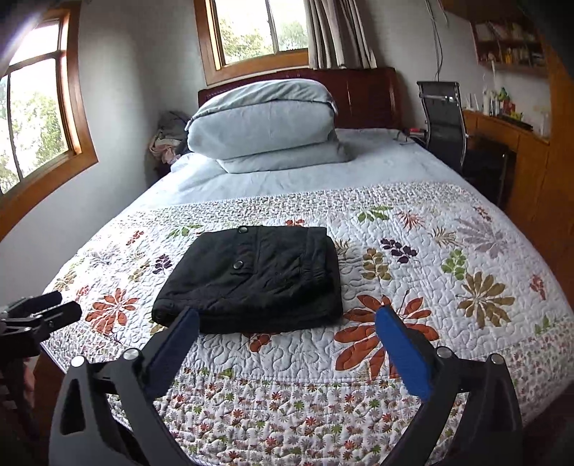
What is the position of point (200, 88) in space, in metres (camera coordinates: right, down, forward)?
(-0.852, -1.545, 1.687)

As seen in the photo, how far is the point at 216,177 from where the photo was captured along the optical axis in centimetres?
107.3

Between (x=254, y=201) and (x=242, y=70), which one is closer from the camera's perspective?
(x=254, y=201)

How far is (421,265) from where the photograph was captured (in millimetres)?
384

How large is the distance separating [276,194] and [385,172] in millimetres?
450

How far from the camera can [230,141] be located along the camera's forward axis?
0.915 meters

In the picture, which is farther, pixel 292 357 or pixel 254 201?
pixel 254 201

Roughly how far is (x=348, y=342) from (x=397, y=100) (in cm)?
202.6

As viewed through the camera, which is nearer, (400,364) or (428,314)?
(400,364)

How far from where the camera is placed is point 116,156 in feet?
4.457

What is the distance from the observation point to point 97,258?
58.7cm

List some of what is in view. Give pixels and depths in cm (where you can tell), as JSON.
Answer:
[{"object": "black chair", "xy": [445, 118], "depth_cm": 95.3}, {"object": "headboard", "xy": [362, 97], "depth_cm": 151.5}, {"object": "wooden desk", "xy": [502, 125]}, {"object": "bed", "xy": [377, 161], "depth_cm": 91.6}]

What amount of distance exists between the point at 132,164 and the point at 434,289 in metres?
2.227

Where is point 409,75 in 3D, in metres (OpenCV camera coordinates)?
(1.160, -1.587, 1.389)

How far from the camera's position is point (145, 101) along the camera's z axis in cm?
154.2

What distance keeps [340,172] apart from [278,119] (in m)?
0.359

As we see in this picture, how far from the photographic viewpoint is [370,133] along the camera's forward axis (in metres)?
1.424

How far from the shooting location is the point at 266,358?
0.966ft
